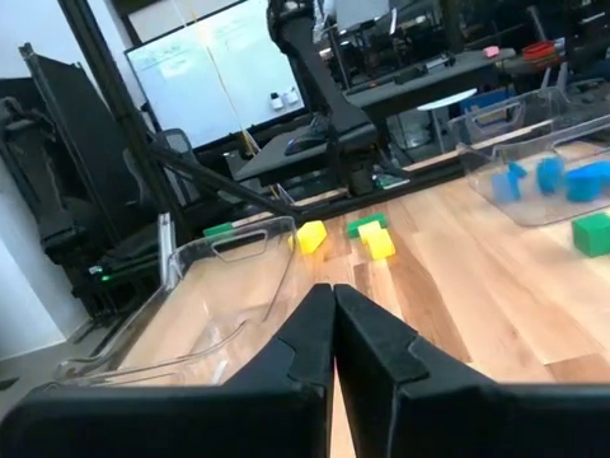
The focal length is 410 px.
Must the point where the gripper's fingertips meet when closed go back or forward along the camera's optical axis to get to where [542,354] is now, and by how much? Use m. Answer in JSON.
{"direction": "forward", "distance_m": 0.203}

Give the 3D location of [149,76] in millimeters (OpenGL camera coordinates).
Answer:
(-1058, 1031, -2785)

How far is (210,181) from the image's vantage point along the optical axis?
76.2 centimetres

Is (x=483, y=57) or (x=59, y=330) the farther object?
(x=59, y=330)

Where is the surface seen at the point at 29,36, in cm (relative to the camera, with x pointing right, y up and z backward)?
(-167.4, 117.0, -246.7)

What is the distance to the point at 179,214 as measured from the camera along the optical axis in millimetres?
789

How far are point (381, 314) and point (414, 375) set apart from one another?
0.025m

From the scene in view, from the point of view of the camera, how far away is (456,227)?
558 mm

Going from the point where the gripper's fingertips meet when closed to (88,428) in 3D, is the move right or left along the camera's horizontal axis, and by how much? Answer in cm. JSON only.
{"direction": "left", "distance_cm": 2.8}

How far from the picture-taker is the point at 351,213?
764mm

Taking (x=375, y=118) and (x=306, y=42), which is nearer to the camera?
(x=306, y=42)

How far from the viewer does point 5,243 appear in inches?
84.33

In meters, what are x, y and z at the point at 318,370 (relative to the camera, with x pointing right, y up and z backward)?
(0.002, -0.021, -0.063)

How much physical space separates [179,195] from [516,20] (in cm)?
345.6

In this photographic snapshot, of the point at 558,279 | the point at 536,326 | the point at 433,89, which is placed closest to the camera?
the point at 536,326

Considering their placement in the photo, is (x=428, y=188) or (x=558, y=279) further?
(x=428, y=188)

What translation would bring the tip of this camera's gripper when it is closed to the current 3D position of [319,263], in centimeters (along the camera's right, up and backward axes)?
(1.2, -3.2, -49.1)

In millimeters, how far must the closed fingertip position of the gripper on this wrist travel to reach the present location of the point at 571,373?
265

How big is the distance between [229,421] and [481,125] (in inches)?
28.17

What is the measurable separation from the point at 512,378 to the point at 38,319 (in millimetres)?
2589

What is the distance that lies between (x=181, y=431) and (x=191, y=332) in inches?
21.18

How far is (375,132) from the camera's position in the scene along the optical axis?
71.1cm

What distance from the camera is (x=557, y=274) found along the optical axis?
394mm

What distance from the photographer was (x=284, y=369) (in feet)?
0.207

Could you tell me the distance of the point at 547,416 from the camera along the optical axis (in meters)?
0.036

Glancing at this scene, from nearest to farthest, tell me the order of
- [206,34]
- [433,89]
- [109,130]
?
[433,89]
[109,130]
[206,34]

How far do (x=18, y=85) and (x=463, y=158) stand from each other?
7.009 ft
